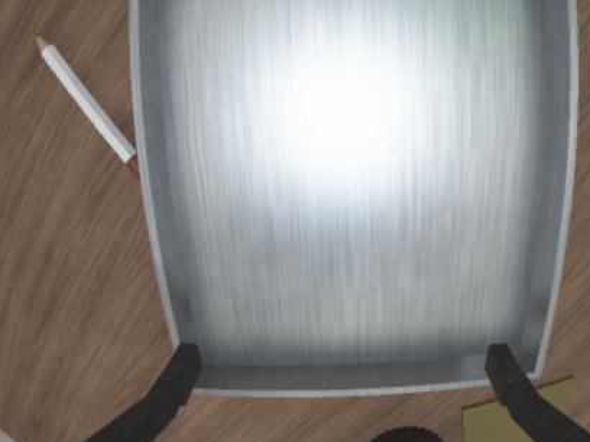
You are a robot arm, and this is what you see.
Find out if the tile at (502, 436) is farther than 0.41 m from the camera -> no
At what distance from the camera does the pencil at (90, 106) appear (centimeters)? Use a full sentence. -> Along the camera's viewing axis, the pencil at (90, 106) is 18.3 cm out.
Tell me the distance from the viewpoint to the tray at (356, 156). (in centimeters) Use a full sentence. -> Relative to the camera, the tray at (356, 156) sits at a depth of 18.3 cm.
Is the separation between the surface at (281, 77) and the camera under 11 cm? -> no
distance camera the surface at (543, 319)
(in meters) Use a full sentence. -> The surface at (543, 319) lies at roughly 0.177 m from the camera.
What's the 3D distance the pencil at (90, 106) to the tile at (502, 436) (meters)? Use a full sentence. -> From the pencil at (90, 106) to the tile at (502, 436) it is 0.307 m.
